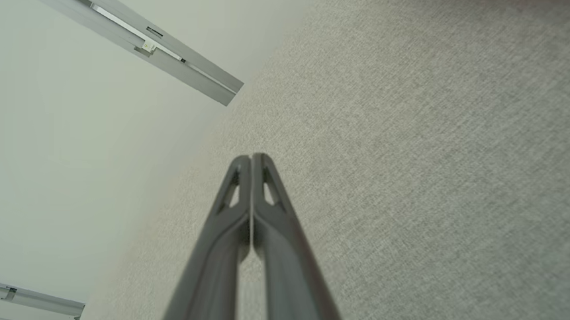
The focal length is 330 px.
[request] nearer the camera? pixel x=499, y=234 or pixel x=365, y=305
Reply in plain English.
[reply] Measured from the camera, the closer of pixel x=499, y=234 and pixel x=365, y=305 is pixel x=499, y=234.
[request] nearer the camera? pixel x=357, y=27 or pixel x=83, y=263
Reply in plain English.
[reply] Measured from the camera, the closer of pixel x=357, y=27 and pixel x=83, y=263 is pixel x=357, y=27.
[request] nearer the camera? pixel x=252, y=174 or pixel x=29, y=18
Reply in plain English.
[reply] Measured from the camera, the closer of pixel x=252, y=174 and pixel x=29, y=18 is pixel x=252, y=174.
[request] Estimate depth: pixel x=20, y=33. Reply in plain English.
[reply] Pixel x=20, y=33 lies at roughly 59 cm from the camera.
